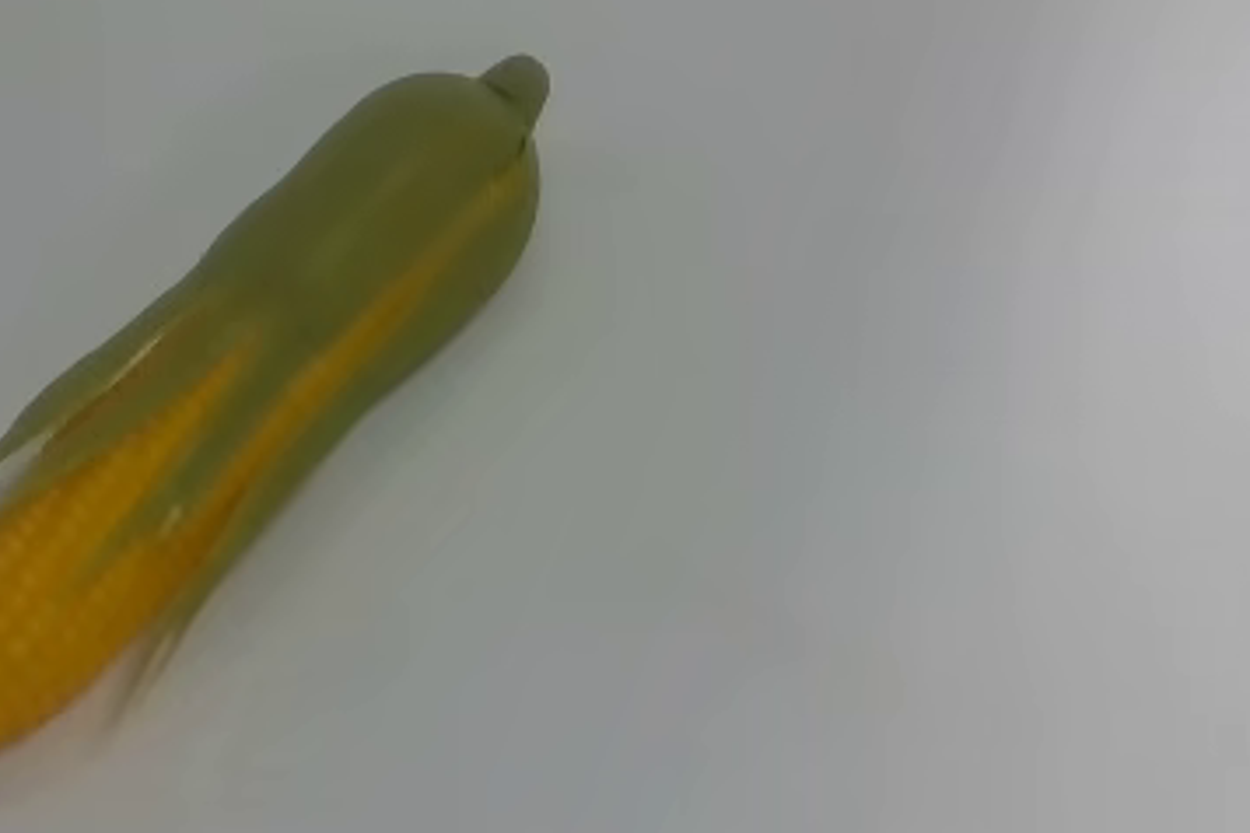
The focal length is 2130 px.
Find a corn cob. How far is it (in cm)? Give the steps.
Location: (204, 414)
Opposite edges: (137, 316), (292, 492)
Apparent span = √((292 − 137)² + (492 − 316)²) = 235 px
Real span ≈ 4.7 cm
Distance = focal length × real span / apparent span = 2130 × 4.7 / 235 = 42.6 cm
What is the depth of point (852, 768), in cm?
39.6
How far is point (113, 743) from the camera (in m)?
0.41
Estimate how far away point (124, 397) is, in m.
0.42
